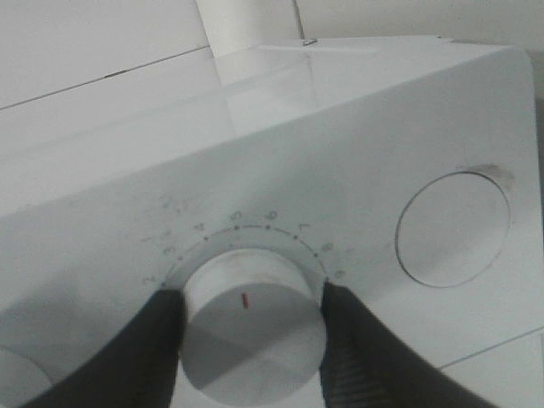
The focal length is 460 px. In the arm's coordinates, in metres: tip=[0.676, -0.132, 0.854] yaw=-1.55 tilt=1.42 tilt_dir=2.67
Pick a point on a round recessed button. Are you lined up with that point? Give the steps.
Round recessed button: pixel (453, 232)
Where the gripper would land, going straight down: (249, 323)
Error right in the picture ≈ -0.005 m (measured in the arm's xy plane; from this camera angle, the point appears right of the landing spot)
Error up in the picture ≈ -0.006 m (measured in the arm's xy plane; from this camera angle, the point appears above the landing spot)
Picture right, in the arm's axes = (cos(yaw), sin(yaw)) = (cos(-1.55), sin(-1.55)) = (0.021, -1.000)
Picture up, in the arm's axes = (-sin(yaw), cos(yaw)) = (1.000, 0.021)
Move = error right × picture right + error up × picture up = -0.005 × (0.021, -1.000) + (-0.006) × (1.000, 0.021) = (-0.006, 0.005) m
New position = tip + move = (0.676, -0.132) + (-0.006, 0.005) = (0.670, -0.127) m
Length of the move = √((-0.006)² + 0.005²) = 0.008 m
Lined up (within 0.02 m)? 0.008 < 0.02, so yes
